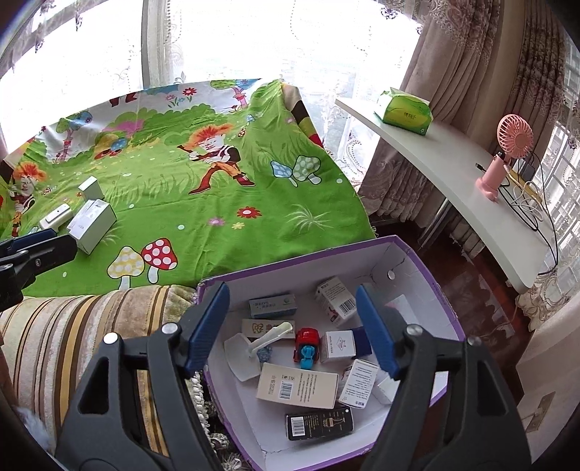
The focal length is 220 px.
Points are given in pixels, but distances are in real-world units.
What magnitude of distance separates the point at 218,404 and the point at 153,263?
193mm

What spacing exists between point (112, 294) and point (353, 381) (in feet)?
1.026

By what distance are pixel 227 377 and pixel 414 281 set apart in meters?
0.305

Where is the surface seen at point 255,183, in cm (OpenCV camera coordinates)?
(-6.9, -7.4, 39.3)

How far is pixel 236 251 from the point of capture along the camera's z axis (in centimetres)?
27.8

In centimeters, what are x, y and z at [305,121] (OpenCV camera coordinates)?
(2.3, -20.1, 40.1)

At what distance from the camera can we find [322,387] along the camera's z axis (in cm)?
21.9

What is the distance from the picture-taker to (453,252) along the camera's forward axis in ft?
4.215

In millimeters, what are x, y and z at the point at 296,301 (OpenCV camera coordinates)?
(4, 124, 348)

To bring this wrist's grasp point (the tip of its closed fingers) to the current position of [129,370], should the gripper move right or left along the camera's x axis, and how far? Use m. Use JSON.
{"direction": "left", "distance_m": 0.064}

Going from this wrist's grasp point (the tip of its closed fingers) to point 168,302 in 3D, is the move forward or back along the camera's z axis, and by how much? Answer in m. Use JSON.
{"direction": "forward", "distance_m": 0.067}

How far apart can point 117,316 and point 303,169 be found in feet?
1.187

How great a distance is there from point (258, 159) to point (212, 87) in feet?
1.300

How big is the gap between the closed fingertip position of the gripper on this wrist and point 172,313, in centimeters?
14.5

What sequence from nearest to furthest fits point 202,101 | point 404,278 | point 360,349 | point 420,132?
point 360,349 → point 404,278 → point 420,132 → point 202,101

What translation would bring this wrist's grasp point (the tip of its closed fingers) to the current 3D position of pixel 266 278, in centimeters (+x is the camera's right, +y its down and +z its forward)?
(-3.5, 3.2, 15.2)

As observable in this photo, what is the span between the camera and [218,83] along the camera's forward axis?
22.46 inches

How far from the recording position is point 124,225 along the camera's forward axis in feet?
0.934

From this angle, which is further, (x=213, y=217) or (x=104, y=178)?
(x=104, y=178)

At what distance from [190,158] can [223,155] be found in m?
0.074

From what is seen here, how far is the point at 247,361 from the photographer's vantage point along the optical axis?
10.05 inches

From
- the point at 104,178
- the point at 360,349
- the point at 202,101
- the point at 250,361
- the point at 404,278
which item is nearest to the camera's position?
the point at 250,361

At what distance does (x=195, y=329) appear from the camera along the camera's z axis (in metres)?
0.074

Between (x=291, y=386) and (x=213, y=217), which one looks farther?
(x=213, y=217)

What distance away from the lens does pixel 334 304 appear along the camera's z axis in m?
0.316

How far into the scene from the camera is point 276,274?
28.5cm
